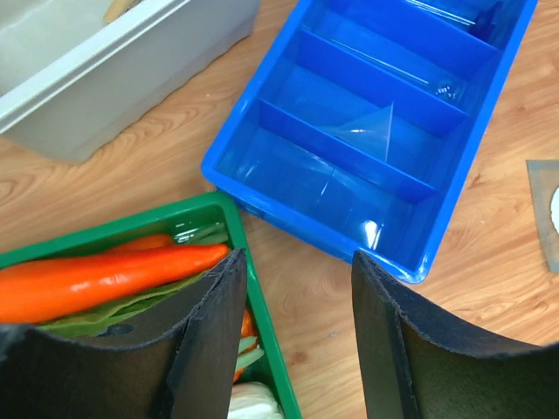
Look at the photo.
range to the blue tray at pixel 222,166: 32.1 cm
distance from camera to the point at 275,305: 36.2 cm
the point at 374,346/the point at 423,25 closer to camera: the point at 374,346
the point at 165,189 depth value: 38.0 cm
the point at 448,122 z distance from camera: 36.6 cm
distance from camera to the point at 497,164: 40.4 cm
